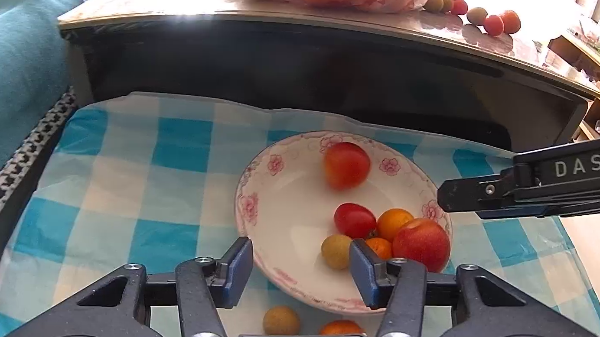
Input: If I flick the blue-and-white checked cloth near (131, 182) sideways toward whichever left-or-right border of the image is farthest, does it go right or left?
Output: Right
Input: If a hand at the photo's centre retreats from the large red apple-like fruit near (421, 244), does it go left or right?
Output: Left
